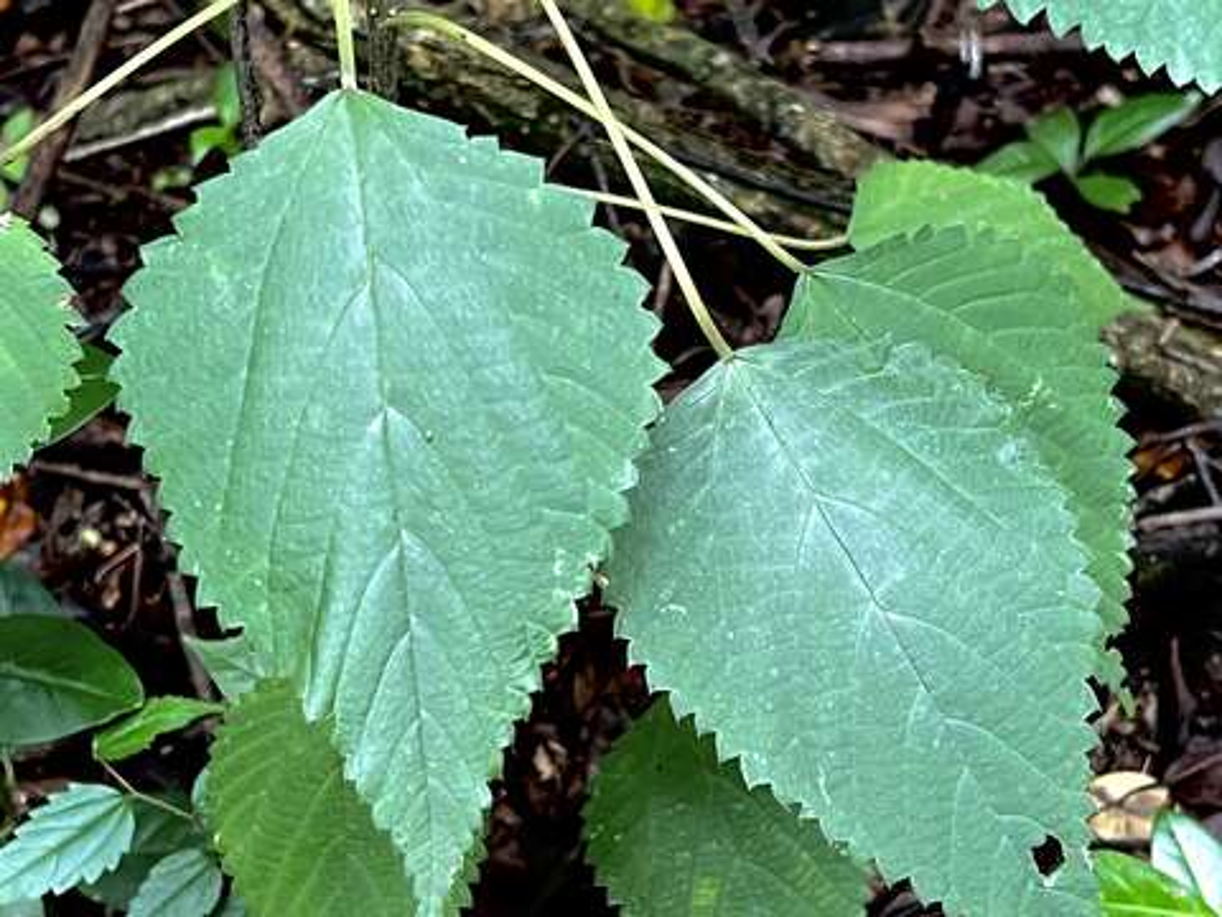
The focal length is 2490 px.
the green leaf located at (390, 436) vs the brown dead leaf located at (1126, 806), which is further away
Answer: brown dead leaf
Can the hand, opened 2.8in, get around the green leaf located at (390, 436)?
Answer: No.
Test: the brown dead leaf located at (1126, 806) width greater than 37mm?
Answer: No.
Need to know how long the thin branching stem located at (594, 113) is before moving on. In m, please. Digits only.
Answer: 0.097
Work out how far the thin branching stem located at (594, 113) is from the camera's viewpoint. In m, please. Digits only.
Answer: 0.506
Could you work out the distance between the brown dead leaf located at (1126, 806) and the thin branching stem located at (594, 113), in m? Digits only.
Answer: 0.294
